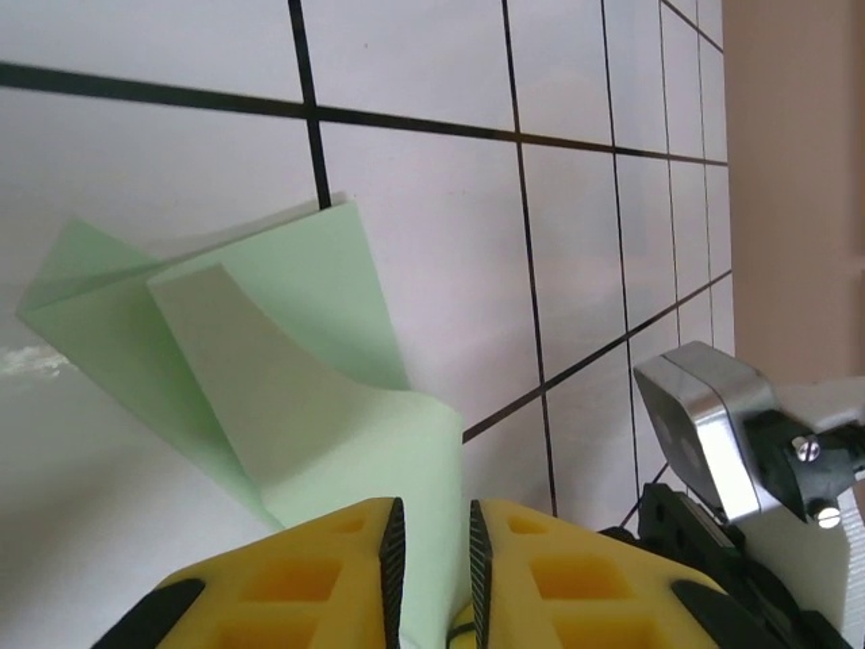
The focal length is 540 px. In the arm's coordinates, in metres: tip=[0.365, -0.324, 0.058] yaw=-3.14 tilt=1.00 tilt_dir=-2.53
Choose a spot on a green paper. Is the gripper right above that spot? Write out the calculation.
Green paper: pixel (322, 440)
Where the gripper would land: (277, 482)
Error right in the image ≈ 0.013 m
Error up in the image ≈ 0.008 m
Image right, in the arm's axes = (cos(yaw), sin(yaw)) = (cos(-3.14), sin(-3.14)) = (-1.000, -0.002)
Image up, in the arm's axes = (-sin(yaw), cos(yaw)) = (0.002, -1.000)
Move = error right × image right + error up × image up = 0.013 × (-1.000, -0.002) + 0.008 × (0.002, -1.000) = (-0.013, -0.008) m
Goal = tip + move = (0.365, -0.324) + (-0.013, -0.008) = (0.352, -0.332) m
Distance to move = √((-0.013)² + (-0.008)²) = 0.015 m
Lined up (within 0.02 m)? 0.015 < 0.02, so yes
